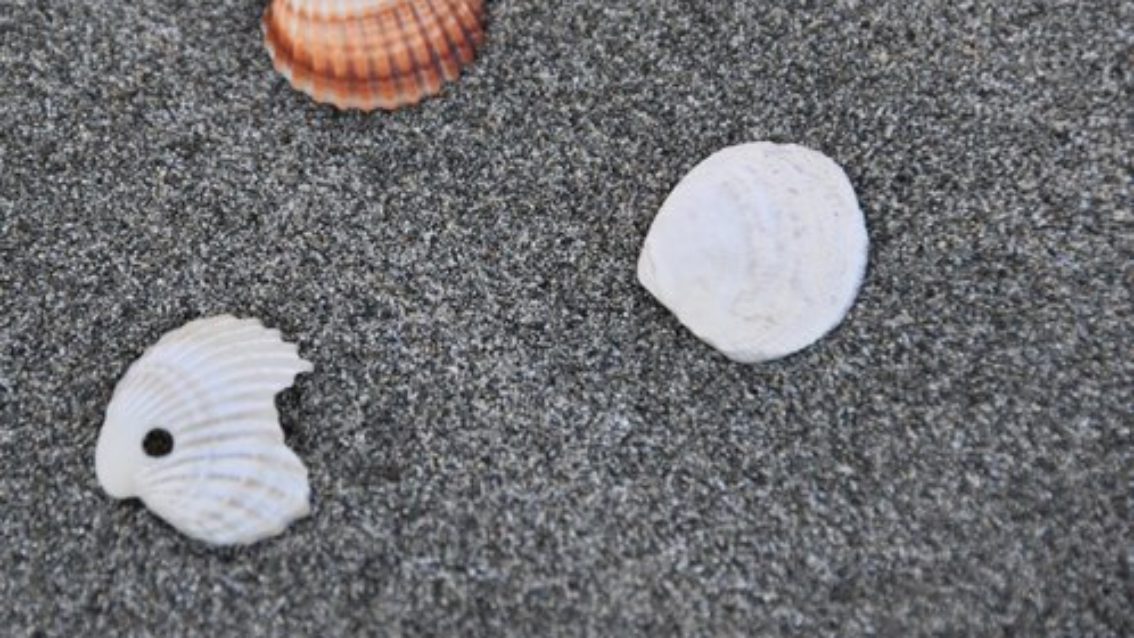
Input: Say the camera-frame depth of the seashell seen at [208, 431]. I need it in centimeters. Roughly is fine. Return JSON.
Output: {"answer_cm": 21}
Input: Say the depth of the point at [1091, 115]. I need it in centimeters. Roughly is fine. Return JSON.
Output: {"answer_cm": 22}
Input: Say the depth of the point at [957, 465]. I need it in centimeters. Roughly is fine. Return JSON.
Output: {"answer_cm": 21}
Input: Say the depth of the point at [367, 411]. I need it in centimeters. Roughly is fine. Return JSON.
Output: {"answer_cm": 22}
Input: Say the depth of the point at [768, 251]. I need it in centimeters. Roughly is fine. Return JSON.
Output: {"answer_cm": 21}
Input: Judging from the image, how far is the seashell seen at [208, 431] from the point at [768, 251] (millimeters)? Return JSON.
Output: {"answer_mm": 71}
